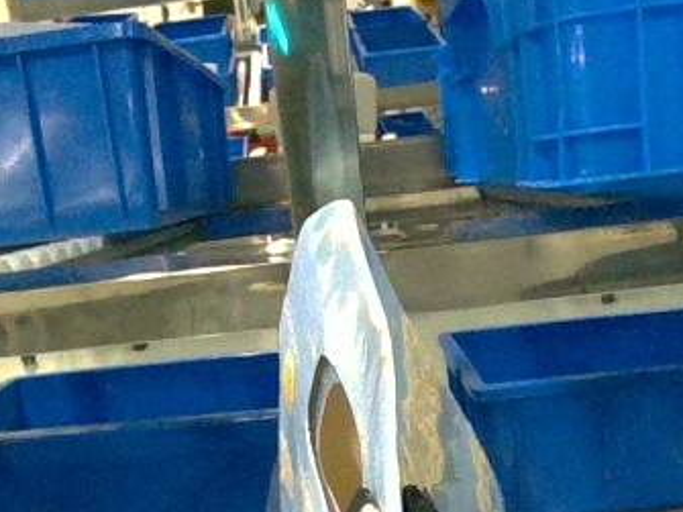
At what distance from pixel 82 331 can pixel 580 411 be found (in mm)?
649

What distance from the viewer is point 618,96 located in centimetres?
41.6

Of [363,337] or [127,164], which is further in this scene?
[127,164]

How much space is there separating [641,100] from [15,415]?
1039 millimetres

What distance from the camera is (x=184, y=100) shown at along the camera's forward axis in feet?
2.854

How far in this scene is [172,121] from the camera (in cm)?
79.8

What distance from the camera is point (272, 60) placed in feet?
1.479

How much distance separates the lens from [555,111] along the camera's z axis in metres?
0.423

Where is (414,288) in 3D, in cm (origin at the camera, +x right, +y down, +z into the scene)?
(3.8, 1.7, 43.4)

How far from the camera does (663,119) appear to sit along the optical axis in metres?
0.416

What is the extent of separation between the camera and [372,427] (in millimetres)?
110

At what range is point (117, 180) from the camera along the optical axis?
0.724 meters

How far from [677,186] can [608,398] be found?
549 millimetres

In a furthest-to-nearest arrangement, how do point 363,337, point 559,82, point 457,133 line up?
point 457,133 > point 559,82 > point 363,337

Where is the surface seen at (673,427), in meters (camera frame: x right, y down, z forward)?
(0.380, 0.197, 0.935)

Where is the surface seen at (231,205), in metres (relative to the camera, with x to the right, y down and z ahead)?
(-0.147, -0.067, 1.102)

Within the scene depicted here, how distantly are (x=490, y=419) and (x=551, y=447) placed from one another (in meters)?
0.079

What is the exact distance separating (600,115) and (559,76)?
0.091ft

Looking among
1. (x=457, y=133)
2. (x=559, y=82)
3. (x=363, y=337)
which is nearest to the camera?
(x=363, y=337)

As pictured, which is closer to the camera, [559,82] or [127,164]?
[559,82]

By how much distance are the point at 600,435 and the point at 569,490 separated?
0.248ft

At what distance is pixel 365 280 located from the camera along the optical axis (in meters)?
0.121
